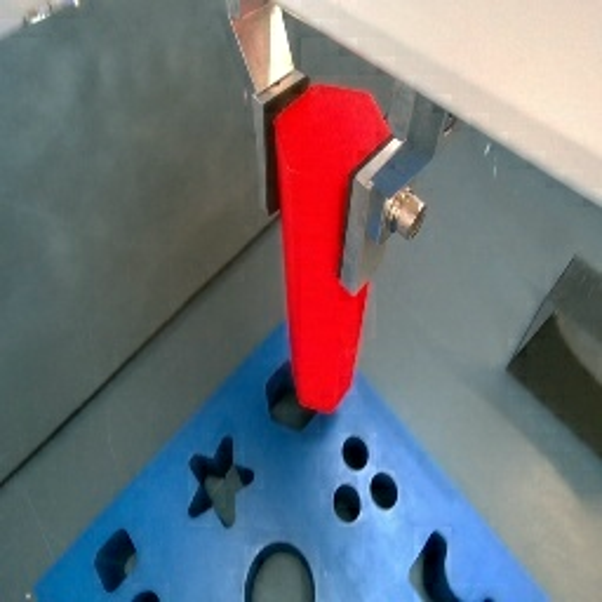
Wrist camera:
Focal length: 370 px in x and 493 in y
The nearer to the camera, of pixel (194, 76) and pixel (15, 372), is pixel (15, 372).
The nearer to the camera, of pixel (17, 182) and pixel (464, 384), is pixel (17, 182).
The nearer to the camera, of pixel (574, 492) and pixel (586, 252), is pixel (574, 492).
Pixel (194, 76) and pixel (464, 384) sit about 0.328 meters from each other.
Looking through the camera, pixel (90, 132) is about 0.304 meters away.
